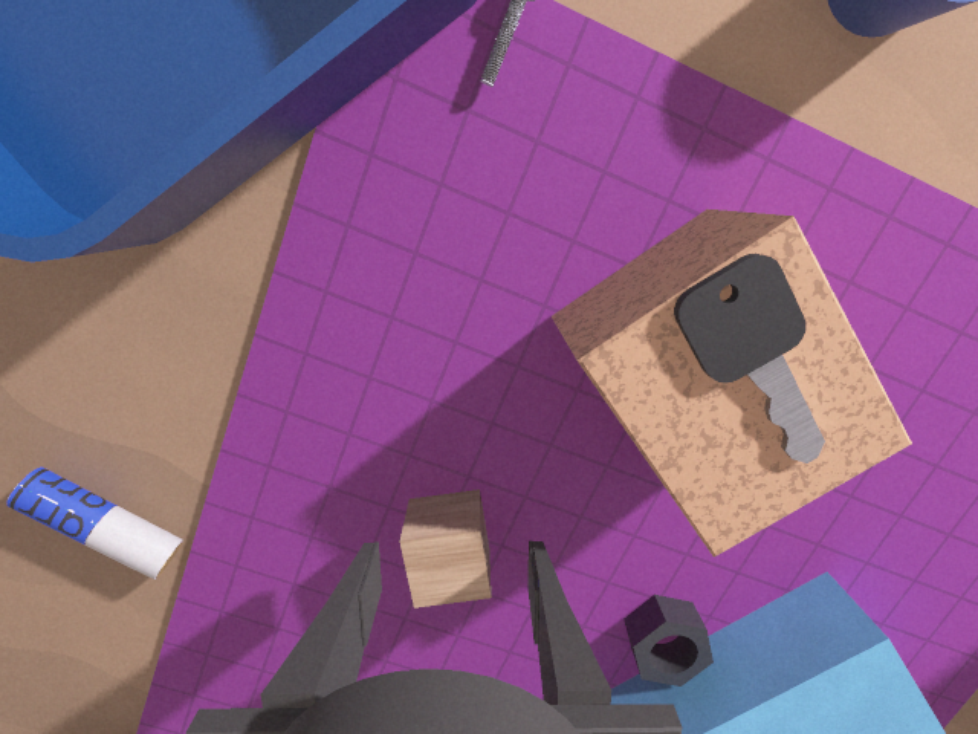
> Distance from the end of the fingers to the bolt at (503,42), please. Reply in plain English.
I estimate 0.146 meters.
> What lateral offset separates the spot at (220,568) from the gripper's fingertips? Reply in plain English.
From here, 0.083 meters left.
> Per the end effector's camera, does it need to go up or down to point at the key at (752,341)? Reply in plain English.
Up, as the camera sees it.
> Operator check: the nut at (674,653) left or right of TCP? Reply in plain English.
It's right for the nut at (674,653).
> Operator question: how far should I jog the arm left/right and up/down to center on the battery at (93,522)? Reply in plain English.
Move the gripper 0.115 meters left and 0.007 meters up.
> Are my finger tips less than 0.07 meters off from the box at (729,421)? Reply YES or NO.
NO.
